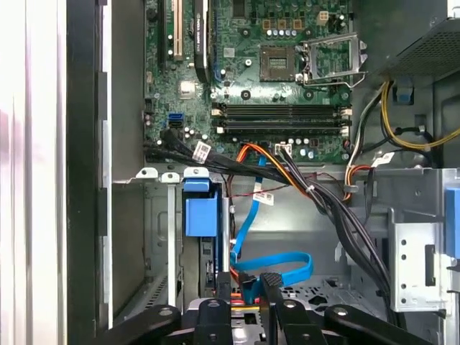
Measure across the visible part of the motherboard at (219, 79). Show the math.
Physical size ≈ 23.6 cm
Edges: (145, 78), (346, 81)
Size in the image = √((346 − 145)² + (81 − 78)²) = 201 px
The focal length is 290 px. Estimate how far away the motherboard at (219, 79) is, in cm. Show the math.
Depth = focal length × physical size ÷ size in the image = 290 × 23.6 ÷ 201 = 34.0 cm
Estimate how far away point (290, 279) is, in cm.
19.9
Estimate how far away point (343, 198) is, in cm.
31.5
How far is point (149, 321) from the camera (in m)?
0.103
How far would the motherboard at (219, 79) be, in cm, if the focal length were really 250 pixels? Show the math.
Depth = focal length × physical size ÷ size in the image = 250 × 23.6 ÷ 201 = 29.4 cm
